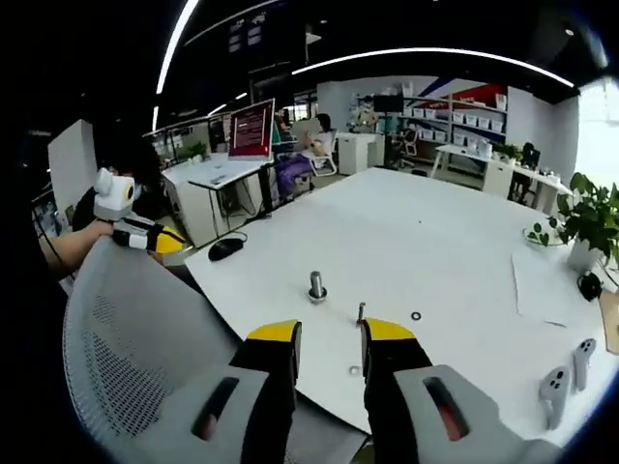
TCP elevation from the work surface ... 20.4 centimetres
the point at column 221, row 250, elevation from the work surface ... 2.3 centimetres
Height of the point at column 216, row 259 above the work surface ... 0.0 centimetres
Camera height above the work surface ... 31.7 centimetres
